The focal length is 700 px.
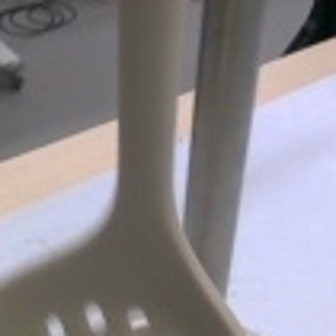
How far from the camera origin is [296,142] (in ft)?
1.731

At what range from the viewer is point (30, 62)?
195.2 cm

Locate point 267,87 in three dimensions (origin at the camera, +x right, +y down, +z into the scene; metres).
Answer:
(0.087, -0.070, 0.601)

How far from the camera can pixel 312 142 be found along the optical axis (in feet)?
1.735

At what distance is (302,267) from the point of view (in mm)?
418

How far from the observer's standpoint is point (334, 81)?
613 millimetres

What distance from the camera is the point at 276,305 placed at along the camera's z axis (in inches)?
15.40

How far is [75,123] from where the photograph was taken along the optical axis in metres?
1.714

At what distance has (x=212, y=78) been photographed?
0.203 meters

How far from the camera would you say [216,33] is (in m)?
0.195
